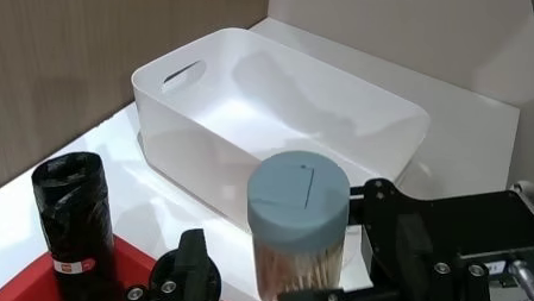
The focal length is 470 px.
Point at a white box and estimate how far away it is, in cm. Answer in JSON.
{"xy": [234, 99], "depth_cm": 66.9}
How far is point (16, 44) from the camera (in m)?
0.46
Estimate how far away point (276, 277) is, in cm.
24.2
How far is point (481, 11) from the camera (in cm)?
71.6
